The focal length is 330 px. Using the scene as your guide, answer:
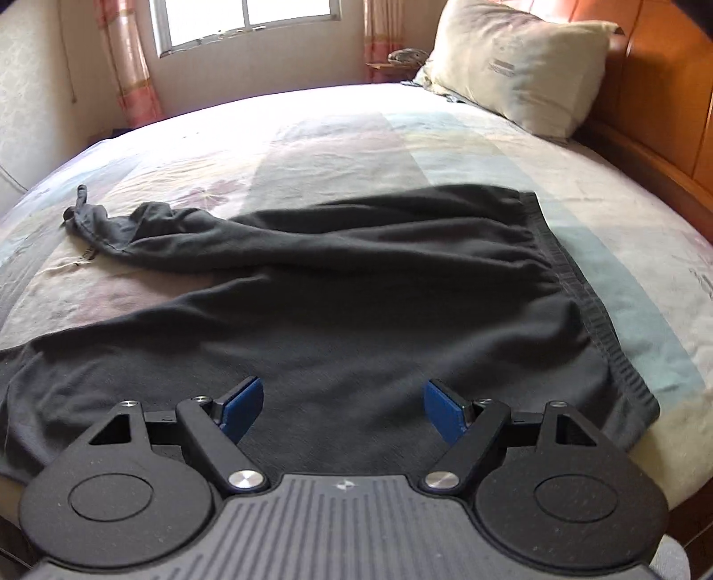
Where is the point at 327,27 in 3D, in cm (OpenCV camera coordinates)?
(-13.2, -201.1, 175.1)

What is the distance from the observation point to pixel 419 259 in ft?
0.798

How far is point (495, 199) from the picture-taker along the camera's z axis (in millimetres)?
303

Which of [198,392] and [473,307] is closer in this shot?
[198,392]

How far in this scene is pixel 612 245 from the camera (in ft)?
0.922

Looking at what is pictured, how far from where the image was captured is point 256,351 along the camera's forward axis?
0.219 m

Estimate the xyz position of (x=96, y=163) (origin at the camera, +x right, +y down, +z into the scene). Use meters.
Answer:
(-0.859, -0.498, 0.820)

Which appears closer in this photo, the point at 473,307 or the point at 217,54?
the point at 473,307

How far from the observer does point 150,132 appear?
102.8 centimetres

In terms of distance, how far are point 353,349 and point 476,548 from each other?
17.6 centimetres

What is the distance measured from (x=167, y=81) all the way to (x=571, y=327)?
9.367 ft

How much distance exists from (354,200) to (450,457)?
0.936 feet

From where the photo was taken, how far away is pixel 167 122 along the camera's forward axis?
3.663ft

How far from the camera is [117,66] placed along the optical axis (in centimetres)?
155.5

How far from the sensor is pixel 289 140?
57.5 centimetres

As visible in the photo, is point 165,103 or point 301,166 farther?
point 165,103

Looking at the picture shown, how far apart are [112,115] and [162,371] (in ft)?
9.546
